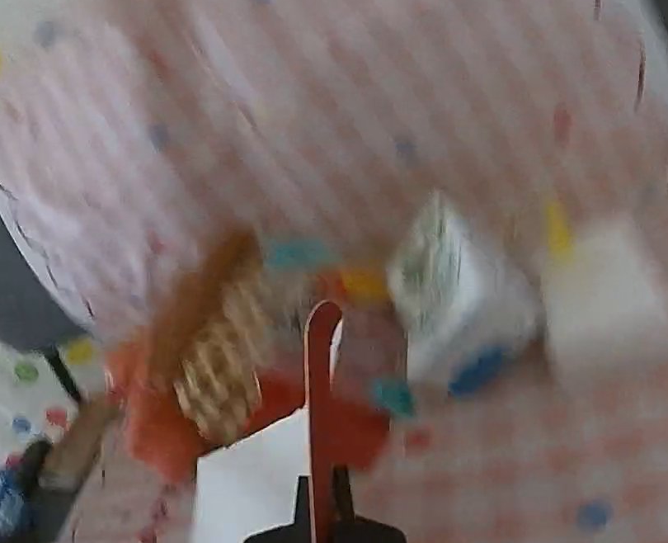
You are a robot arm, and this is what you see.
Operator: Tell me how far into the scene the spot at pixel (509, 540) sits, measured from the camera. Measure in cm. Roughly is fine.
Robot: Around 18 centimetres.
Operator: How far away does the spot at pixel (334, 92) sit from the point where this was shot? Measure in cm. Roughly is fine.
Robot: That's 35 centimetres.
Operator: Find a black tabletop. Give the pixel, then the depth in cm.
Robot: I can't see the black tabletop here.
Operator: Locate a white block and estimate the distance from the camera (cm).
Robot: (604, 305), 23 centimetres
